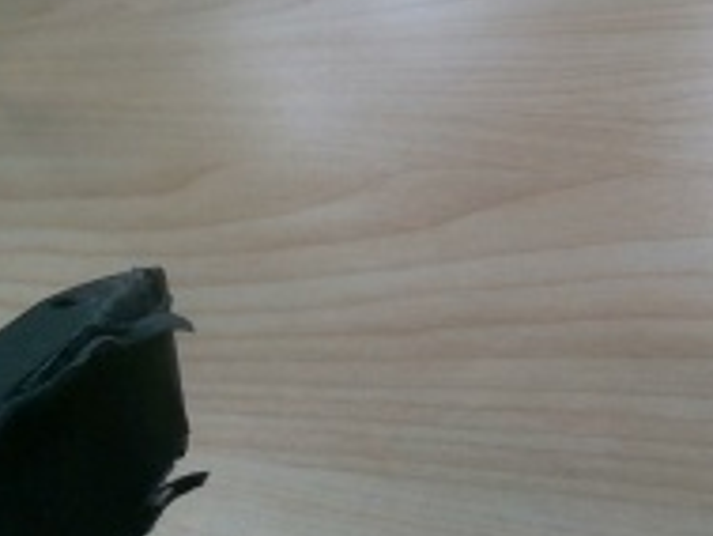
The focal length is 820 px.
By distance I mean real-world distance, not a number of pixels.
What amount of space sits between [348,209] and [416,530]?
8.9cm

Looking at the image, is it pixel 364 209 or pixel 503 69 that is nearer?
pixel 364 209

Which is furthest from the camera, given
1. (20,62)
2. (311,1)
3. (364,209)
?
(20,62)

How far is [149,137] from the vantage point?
255 mm

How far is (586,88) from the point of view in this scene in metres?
0.212

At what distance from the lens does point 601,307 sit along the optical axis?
157 millimetres

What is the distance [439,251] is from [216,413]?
0.187ft

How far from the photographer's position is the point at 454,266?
17.8 centimetres

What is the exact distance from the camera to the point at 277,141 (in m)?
0.235

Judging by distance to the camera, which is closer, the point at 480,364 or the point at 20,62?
the point at 480,364

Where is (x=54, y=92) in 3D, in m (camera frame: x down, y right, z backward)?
(-0.059, -0.098, -0.295)

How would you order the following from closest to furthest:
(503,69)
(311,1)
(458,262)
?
(458,262) → (503,69) → (311,1)

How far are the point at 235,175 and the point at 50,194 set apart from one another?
55 millimetres

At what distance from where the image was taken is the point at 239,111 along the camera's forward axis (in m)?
0.253

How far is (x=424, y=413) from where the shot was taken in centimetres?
15.2

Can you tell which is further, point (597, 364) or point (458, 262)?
point (458, 262)

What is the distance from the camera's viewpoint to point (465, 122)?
0.709 ft

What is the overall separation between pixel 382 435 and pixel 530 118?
0.098 meters

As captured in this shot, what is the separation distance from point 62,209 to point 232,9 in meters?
0.110

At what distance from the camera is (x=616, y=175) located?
18.4cm

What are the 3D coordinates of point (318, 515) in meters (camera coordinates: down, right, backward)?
(0.042, -0.006, -0.143)

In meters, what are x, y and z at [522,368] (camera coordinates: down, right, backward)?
(0.019, 0.031, -0.152)

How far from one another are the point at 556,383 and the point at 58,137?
0.186 metres
